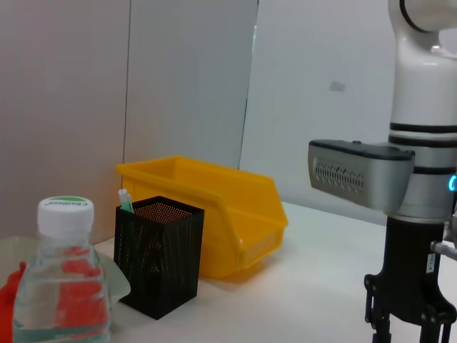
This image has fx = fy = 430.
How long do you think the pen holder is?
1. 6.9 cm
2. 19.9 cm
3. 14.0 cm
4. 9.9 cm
3
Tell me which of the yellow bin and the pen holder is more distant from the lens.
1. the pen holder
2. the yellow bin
2
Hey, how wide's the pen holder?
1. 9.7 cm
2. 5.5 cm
1
